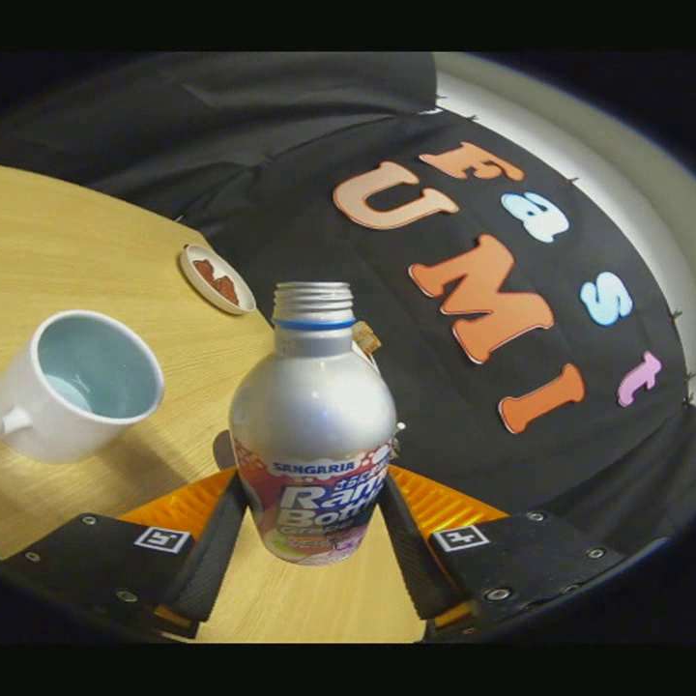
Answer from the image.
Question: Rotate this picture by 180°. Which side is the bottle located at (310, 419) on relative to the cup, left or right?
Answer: Left.

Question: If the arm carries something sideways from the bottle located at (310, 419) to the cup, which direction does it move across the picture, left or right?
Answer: Left.

